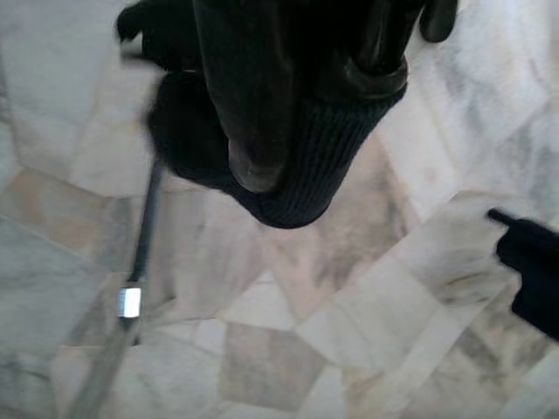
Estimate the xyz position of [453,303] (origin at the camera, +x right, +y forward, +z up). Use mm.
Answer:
(421, 853, -234)

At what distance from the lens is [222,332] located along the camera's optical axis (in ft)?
2.75

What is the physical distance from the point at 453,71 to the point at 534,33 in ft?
0.74

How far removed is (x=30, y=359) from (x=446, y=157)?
1.09 metres

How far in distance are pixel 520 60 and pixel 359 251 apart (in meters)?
0.59

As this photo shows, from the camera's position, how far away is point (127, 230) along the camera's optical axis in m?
0.80

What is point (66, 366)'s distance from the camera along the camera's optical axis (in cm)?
85.4

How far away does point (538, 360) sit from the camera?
0.90m

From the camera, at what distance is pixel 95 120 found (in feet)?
2.79

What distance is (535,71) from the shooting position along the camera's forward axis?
824 mm

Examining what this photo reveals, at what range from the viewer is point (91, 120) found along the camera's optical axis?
0.85 meters

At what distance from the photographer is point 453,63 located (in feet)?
2.76

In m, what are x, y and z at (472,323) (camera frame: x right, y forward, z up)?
(0.480, 0.875, -0.290)

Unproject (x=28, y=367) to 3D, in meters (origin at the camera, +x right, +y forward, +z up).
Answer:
(-0.604, 0.861, -0.389)

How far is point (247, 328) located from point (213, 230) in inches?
9.69

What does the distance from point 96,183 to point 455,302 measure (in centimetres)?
89.0

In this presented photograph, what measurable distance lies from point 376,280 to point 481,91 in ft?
1.64

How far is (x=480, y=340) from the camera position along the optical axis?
0.89 m
